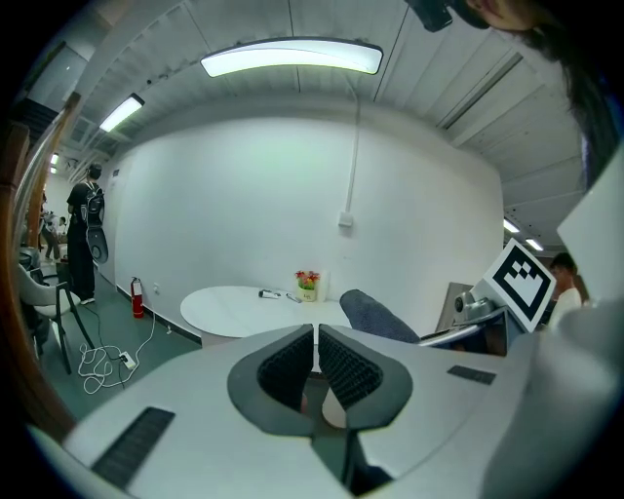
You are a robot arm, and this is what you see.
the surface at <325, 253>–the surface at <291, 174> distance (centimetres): 65
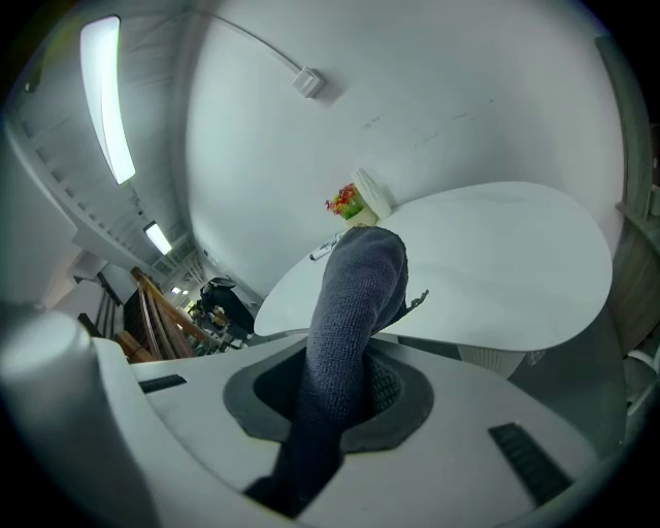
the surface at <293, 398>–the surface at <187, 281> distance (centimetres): 542
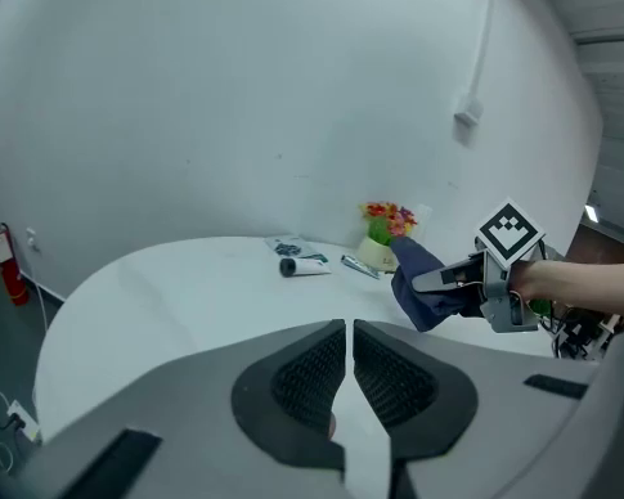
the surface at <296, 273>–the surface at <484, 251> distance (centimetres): 34
